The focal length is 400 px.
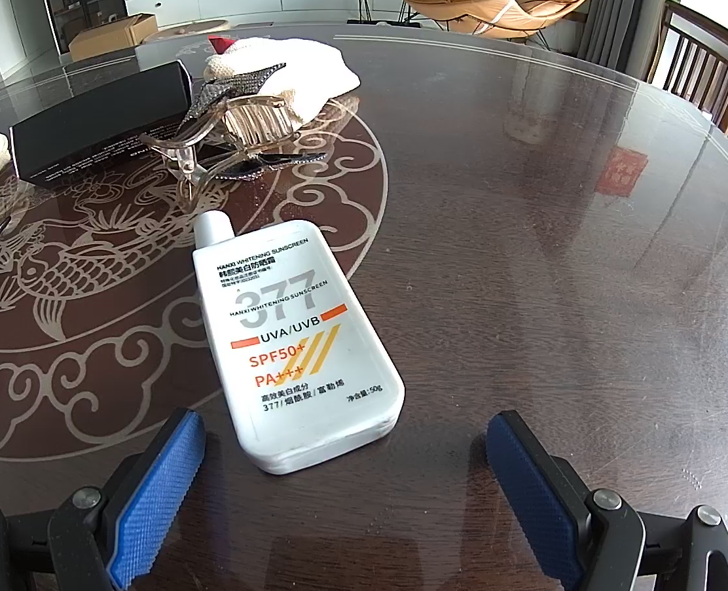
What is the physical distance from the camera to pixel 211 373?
0.129m

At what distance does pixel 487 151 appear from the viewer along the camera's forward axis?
8.99 inches

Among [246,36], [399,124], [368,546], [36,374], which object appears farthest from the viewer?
[246,36]

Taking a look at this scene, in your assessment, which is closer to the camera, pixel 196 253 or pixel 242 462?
pixel 242 462

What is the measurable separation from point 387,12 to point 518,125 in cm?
255.6

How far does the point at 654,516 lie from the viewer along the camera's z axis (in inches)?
2.50

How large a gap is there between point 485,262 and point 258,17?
2.883 metres

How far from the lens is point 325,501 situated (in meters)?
0.106

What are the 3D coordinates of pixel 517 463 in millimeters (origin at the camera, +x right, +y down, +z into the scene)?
(40, 42, 91)

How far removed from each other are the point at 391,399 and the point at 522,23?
183.7 cm

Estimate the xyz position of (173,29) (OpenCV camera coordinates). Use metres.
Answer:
(-1.303, -1.887, 2.144)

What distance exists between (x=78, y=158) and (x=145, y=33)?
2921 millimetres

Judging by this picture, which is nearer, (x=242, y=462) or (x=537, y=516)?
(x=537, y=516)

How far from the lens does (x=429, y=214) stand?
18.6 centimetres

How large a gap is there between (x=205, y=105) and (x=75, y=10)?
12.055ft

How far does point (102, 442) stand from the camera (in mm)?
109

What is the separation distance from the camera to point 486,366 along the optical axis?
0.447ft

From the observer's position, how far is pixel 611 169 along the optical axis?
235 mm

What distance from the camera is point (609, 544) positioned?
5.5 cm

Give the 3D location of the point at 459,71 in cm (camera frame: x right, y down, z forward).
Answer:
(8.9, -20.4, 32.1)

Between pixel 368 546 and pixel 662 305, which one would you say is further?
pixel 662 305

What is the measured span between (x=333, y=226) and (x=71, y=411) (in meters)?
0.134

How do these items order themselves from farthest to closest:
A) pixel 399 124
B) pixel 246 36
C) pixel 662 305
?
pixel 246 36, pixel 399 124, pixel 662 305
